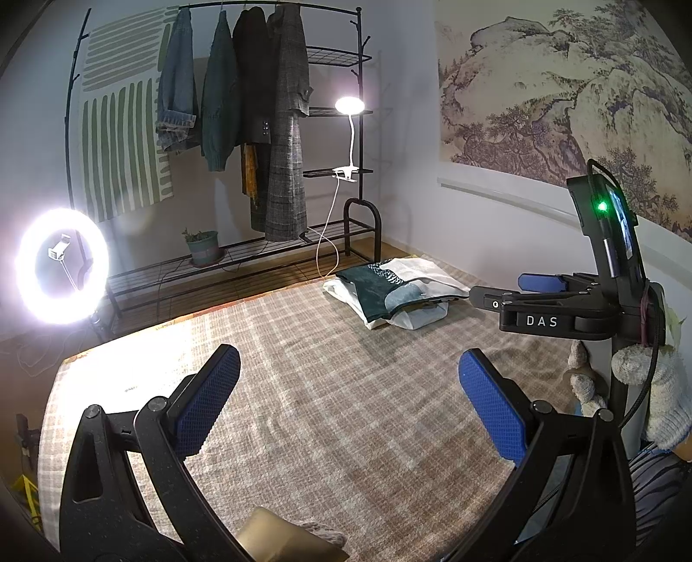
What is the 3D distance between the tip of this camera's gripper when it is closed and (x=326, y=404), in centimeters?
28.8

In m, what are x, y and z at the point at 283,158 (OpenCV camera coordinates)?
(-0.231, -0.418, 0.884)

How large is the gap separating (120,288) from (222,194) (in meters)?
0.802

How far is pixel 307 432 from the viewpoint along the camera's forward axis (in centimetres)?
32.0

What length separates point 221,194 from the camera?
1.369 metres

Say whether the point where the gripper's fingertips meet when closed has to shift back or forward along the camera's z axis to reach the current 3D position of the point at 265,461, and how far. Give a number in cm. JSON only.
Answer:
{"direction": "forward", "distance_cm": 14.1}

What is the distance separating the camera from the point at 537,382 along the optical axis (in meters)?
0.356

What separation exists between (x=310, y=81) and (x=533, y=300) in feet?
5.641

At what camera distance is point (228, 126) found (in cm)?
74.0

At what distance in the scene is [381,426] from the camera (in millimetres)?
328

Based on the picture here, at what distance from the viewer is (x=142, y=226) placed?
1.168 meters

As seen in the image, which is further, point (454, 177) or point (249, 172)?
point (454, 177)

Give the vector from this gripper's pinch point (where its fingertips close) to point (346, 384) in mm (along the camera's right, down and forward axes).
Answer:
(-1, 144, 272)

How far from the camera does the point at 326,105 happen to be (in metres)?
1.433

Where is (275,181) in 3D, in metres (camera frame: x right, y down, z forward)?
(-0.266, -0.340, 0.921)

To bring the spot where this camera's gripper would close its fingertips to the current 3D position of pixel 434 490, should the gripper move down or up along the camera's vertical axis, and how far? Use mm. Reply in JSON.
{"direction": "down", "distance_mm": 230}

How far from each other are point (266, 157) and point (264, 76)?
1.084 ft

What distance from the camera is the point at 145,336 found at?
49.4 cm

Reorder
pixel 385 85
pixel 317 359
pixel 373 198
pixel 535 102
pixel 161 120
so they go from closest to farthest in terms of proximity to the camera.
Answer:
1. pixel 317 359
2. pixel 161 120
3. pixel 535 102
4. pixel 385 85
5. pixel 373 198

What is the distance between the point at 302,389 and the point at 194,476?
0.225 metres

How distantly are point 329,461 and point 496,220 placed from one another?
119.6 cm

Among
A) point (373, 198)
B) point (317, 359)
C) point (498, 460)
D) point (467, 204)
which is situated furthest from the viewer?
point (373, 198)

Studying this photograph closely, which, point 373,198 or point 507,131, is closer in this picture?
point 507,131

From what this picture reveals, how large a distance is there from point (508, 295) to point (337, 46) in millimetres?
1869

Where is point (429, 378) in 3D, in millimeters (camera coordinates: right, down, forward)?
(138, 176, 404)

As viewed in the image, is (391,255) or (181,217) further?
(391,255)

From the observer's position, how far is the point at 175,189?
120.5 cm
